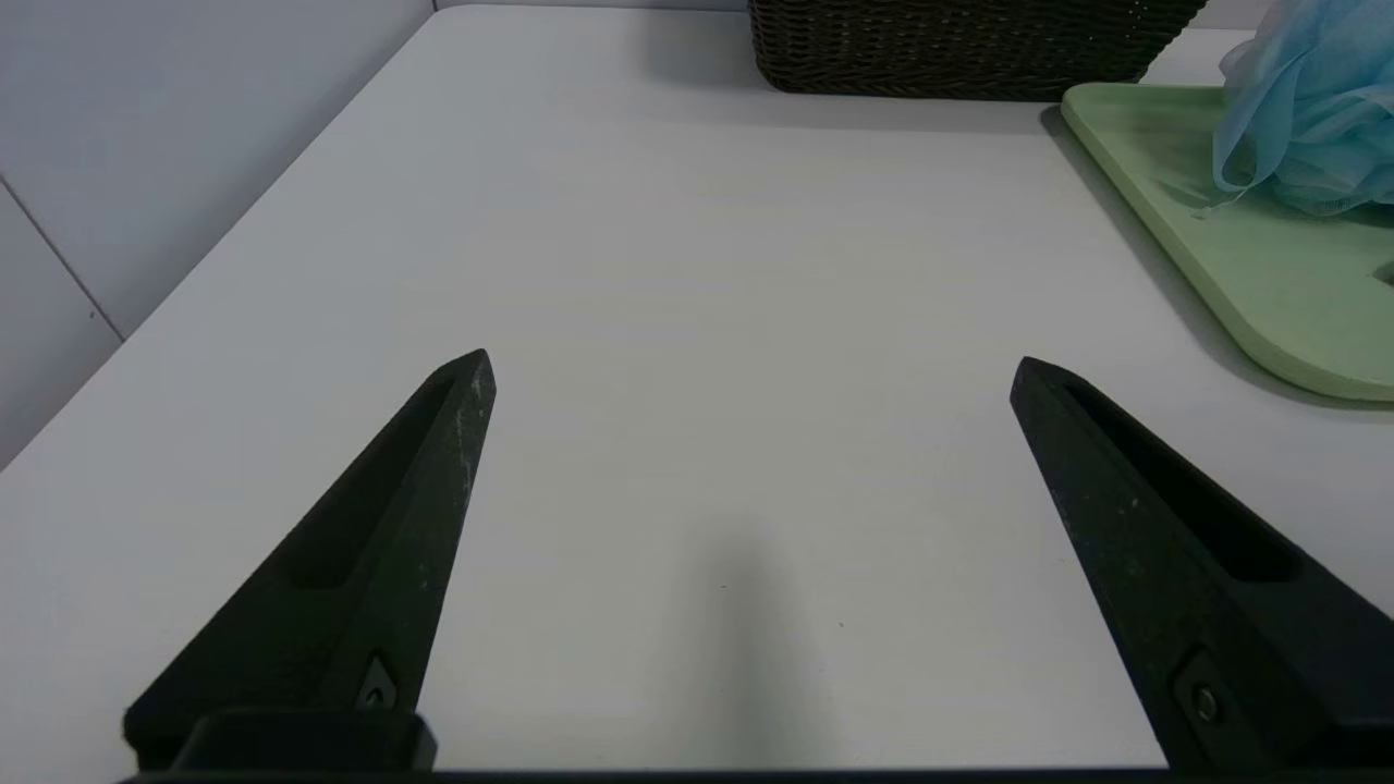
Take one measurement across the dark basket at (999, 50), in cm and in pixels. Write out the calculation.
Real size ~ 23.9 cm
Opposite edges: (756, 50), (1160, 50)
Apparent size = 1160 - 756 = 404 px
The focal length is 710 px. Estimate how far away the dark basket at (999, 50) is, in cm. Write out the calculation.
Distance = focal length * real size / apparent size = 710 * 23.9 / 404 = 42.0 cm
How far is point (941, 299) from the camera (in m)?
0.291
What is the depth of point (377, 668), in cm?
7.5
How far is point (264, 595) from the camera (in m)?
0.072
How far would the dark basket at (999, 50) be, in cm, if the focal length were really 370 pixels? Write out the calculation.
Distance = focal length * real size / apparent size = 370 * 23.9 / 404 = 21.9 cm
